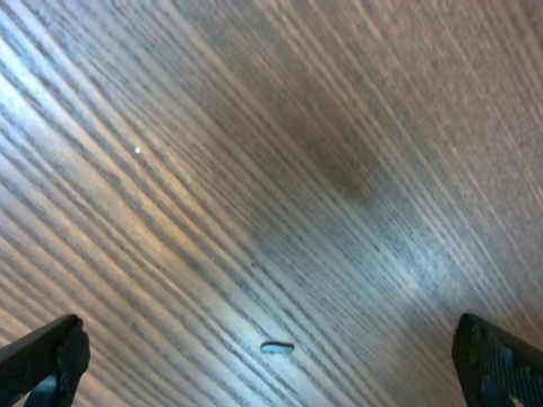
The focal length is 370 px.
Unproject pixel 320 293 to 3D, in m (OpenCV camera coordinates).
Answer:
(0.018, 0.032, 0.132)

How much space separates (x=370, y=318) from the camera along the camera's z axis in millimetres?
139

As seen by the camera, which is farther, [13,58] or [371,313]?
[371,313]

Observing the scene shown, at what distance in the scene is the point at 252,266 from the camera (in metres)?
0.13

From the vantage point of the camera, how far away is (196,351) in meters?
0.14

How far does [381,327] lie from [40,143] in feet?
0.43

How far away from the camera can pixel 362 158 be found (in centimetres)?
11.1

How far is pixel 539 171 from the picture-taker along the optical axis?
116 mm

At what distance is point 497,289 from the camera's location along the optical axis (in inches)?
5.35

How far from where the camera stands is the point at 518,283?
0.443 feet

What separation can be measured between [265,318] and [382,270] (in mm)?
46

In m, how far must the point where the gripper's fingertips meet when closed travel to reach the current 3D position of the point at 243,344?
0.05

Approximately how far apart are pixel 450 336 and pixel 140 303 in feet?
0.39

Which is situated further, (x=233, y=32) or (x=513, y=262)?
(x=513, y=262)

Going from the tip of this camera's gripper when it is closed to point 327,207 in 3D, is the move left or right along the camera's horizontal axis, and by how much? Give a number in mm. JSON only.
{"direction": "right", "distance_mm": 19}

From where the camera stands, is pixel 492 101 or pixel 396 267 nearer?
pixel 492 101

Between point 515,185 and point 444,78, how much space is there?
4.5cm

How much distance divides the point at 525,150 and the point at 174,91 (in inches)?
4.19

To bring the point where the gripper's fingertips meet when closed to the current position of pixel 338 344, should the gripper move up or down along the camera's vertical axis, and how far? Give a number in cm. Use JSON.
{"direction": "down", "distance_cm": 2.1}

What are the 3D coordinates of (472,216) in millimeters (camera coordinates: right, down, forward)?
(67, 4, 122)

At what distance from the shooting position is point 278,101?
10.2cm

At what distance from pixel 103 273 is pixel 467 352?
0.11m

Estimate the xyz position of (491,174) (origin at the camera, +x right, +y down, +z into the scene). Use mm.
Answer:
(70, -9, 115)

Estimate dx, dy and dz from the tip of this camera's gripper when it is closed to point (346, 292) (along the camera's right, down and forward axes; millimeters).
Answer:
(28, -2, 37)

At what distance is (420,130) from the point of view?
0.354ft
